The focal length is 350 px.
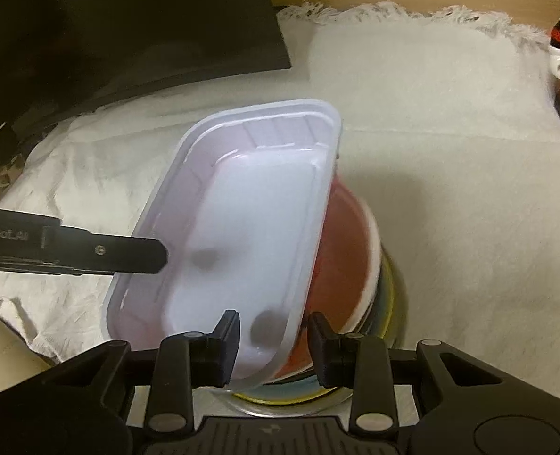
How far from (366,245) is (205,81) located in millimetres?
408

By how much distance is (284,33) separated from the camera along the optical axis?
43.4cm

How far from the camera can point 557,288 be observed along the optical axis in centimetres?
24.5

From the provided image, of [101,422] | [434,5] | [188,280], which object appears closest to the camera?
[101,422]

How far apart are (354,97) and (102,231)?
1.260 feet

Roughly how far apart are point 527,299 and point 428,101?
26.4 centimetres

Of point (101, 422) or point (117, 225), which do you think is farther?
point (117, 225)

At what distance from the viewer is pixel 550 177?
304 millimetres

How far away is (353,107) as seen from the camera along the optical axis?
16.79 inches

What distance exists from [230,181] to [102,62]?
412 millimetres

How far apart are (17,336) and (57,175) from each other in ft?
0.980

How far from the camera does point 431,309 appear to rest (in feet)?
0.928

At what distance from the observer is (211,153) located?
0.252 metres

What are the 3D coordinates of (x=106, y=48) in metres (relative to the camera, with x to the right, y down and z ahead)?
(-0.267, -0.279, 0.449)

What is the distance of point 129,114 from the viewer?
517 millimetres

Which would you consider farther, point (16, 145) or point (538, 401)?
point (16, 145)

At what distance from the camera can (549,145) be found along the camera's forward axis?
324mm

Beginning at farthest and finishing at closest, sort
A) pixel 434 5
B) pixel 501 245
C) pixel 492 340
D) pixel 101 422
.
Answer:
pixel 434 5 → pixel 501 245 → pixel 492 340 → pixel 101 422

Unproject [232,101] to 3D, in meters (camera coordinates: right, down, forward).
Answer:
(-0.066, -0.176, 0.469)

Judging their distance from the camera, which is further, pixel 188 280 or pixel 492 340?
pixel 492 340

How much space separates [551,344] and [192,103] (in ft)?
1.726

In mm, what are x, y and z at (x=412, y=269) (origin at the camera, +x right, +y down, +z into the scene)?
(123, 38, 310)

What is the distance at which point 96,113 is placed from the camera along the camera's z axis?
0.578 meters
